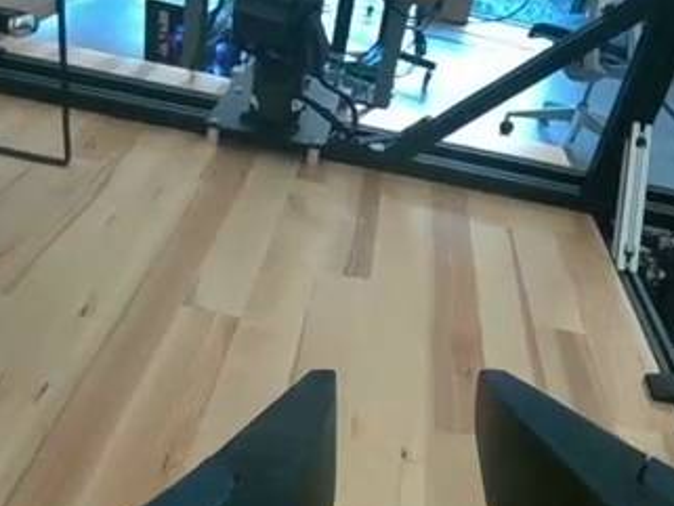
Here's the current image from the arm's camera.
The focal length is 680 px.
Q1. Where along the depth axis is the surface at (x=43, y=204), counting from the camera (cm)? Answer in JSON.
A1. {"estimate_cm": 57.0}

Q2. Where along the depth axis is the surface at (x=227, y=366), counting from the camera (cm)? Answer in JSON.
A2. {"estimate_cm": 44.3}

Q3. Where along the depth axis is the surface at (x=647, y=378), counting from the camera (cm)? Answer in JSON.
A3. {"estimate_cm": 49.9}

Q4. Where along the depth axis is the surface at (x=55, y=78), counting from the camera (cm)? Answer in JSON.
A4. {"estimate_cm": 75.6}

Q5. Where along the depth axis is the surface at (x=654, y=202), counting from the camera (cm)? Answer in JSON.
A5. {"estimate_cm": 74.5}

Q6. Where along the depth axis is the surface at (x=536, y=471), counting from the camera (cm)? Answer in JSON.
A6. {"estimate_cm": 7.8}

